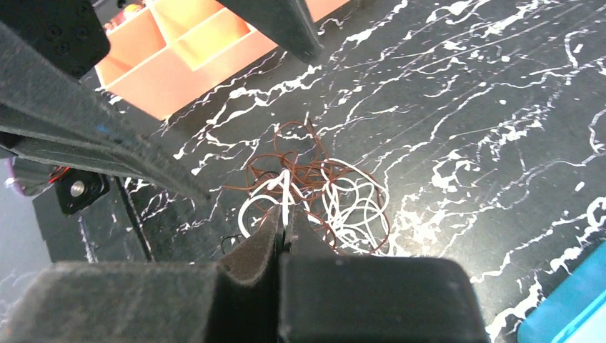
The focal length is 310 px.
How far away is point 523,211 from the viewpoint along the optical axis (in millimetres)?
283

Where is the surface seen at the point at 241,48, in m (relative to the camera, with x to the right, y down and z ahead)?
(-0.072, -0.148, 0.361)

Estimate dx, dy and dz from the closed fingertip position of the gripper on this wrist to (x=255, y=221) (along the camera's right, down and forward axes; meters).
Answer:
(-0.045, 0.033, 0.191)

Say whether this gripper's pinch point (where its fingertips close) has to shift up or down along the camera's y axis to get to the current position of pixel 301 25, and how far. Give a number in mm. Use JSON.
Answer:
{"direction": "up", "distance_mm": 90}

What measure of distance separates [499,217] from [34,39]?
0.34 metres

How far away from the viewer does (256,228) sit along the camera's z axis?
0.34 meters

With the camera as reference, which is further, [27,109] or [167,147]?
[167,147]

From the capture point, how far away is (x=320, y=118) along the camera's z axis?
350mm

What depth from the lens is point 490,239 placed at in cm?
28.4

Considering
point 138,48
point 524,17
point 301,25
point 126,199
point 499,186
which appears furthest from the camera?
point 126,199

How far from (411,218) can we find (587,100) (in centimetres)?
20.0

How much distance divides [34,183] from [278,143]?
356 mm

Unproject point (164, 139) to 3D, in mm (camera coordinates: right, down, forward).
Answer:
(-178, -45, 393)

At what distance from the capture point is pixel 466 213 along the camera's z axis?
0.29 meters

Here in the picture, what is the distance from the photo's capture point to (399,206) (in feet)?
1.01

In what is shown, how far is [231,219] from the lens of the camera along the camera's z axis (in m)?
0.35

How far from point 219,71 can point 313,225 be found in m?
0.22

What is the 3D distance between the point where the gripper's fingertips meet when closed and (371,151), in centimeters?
20.1

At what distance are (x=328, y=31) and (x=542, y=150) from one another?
0.26 metres

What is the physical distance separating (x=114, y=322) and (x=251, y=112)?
357 millimetres

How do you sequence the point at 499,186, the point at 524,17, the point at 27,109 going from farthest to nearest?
the point at 524,17, the point at 499,186, the point at 27,109

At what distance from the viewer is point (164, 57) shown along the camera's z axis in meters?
0.32

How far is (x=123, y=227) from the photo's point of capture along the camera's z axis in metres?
0.38

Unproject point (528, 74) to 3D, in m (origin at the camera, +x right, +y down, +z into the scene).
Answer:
(0.227, -0.101, 0.310)

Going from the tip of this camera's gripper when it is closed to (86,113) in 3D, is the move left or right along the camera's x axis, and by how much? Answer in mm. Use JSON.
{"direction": "left", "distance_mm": 56}

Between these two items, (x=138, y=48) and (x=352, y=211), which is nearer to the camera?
(x=352, y=211)

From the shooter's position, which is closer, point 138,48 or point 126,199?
point 138,48
